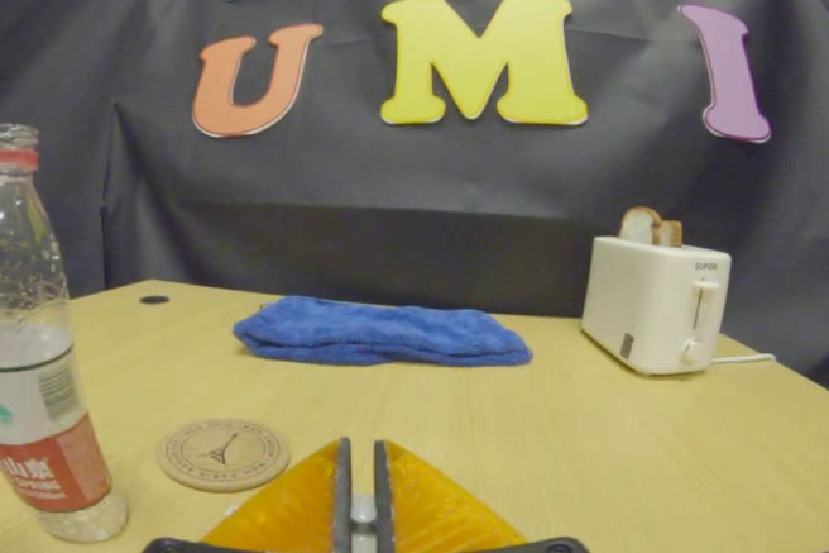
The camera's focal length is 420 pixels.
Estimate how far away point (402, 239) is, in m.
0.693
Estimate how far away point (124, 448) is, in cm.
24.7
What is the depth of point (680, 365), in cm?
36.0
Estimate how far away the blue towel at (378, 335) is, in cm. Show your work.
True size ≈ 35.0 cm
Endpoints: (237, 324), (528, 347)
Size in the image = √((528 - 237)² + (347 - 324)²) = 292 px
Distance from the camera = focal length · true size / size in the image = 420 · 35.0 / 292 = 50.3 cm
